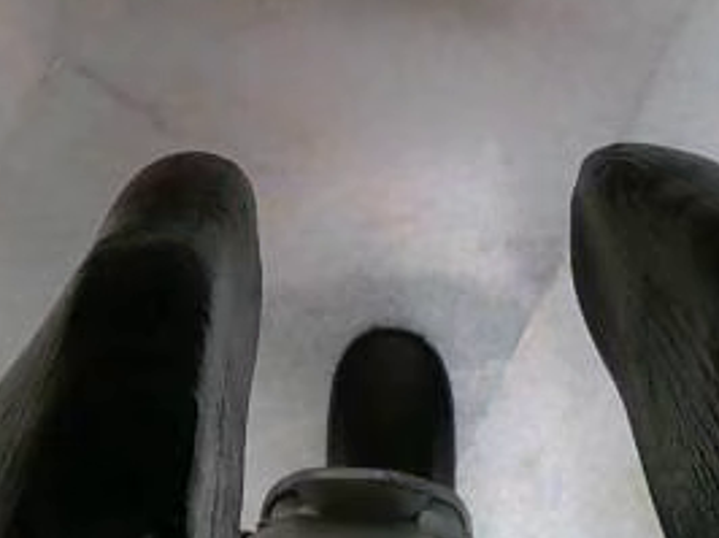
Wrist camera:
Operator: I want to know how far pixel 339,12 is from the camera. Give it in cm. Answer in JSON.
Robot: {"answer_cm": 65.4}
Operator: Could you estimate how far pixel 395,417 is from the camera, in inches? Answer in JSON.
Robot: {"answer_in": 24.5}
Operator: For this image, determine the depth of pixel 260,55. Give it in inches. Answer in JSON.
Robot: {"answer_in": 25.8}
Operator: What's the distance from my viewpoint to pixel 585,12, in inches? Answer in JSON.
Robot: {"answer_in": 25.7}
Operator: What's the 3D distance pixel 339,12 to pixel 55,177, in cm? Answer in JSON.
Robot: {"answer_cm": 20.2}
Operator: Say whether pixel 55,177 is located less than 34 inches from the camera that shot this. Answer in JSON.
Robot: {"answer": true}
